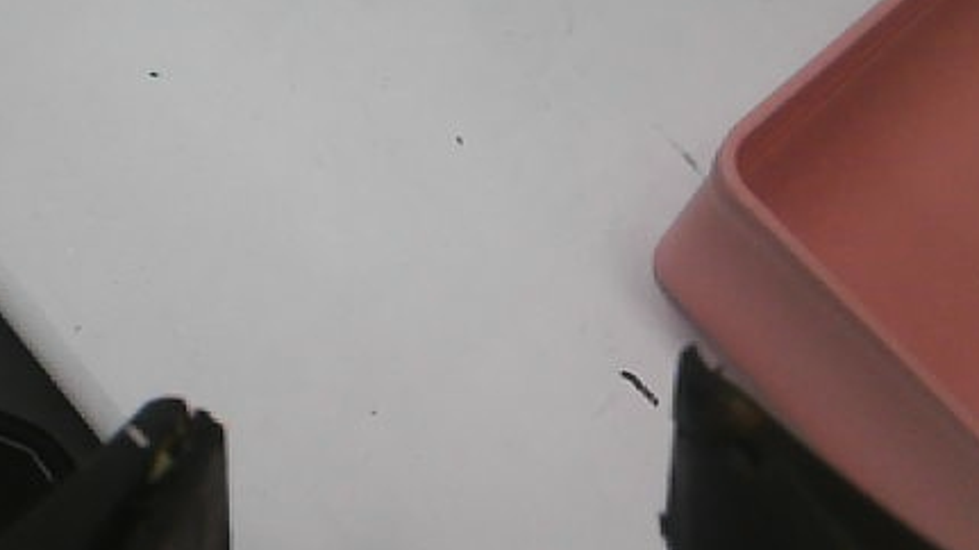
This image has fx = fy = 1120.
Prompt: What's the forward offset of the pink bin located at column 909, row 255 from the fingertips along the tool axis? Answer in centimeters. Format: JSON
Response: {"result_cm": 24.9}

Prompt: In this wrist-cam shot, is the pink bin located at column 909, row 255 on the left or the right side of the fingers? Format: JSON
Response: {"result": "right"}

